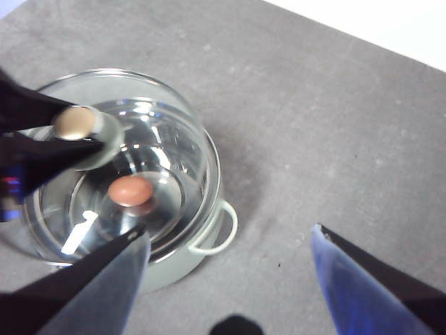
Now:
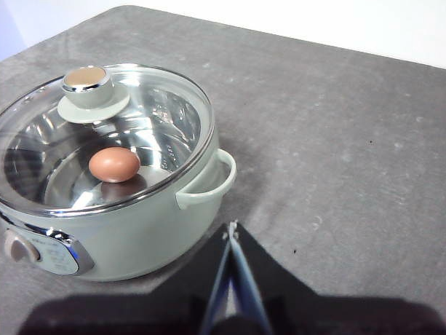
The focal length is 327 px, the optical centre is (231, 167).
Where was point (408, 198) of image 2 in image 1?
[377, 219]
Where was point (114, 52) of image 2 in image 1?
[110, 20]
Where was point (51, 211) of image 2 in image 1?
hidden
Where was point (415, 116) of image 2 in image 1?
[401, 128]
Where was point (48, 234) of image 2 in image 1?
hidden
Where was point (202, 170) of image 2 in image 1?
[209, 222]
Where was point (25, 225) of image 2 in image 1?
hidden
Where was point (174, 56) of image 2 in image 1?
[173, 31]
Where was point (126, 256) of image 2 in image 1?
[147, 284]
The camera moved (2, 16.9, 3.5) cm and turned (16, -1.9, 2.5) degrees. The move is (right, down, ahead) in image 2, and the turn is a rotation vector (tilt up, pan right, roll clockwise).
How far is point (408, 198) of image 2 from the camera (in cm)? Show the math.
Same point in image 1: (377, 219)
Lens distortion: small
Corrected for the turn = (377, 219) rotated by (-16, 1.9, -2.5) degrees = (408, 314)
Disparity in y = 314 - 198 = 116 px
Pixels from centre = 314 - 167 = 147 px
Depth = (focal length × move down - pixels from centre × move ahead) / disparity = (327 × 16.9 - 147 × 3.5) / 116 = (5526.3 - 514.5) / 116 = 5011.8 / 116 = 43.2 cm
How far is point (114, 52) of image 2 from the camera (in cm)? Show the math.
Same point in image 1: (110, 20)
Lens distortion: small
Corrected for the turn = (110, 20) rotated by (-16, 1.9, -2.5) degrees = (127, 125)
Disparity in y = 125 - 52 = 73 px
Pixels from centre = 125 - 167 = -42 px
Depth = (focal length × move down - pixels from centre × move ahead) / disparity = (327 × 16.9 - (-42) × 3.5) / 73 = (5526.3 - (-147)) / 73 = 5673.3 / 73 = 77.7 cm
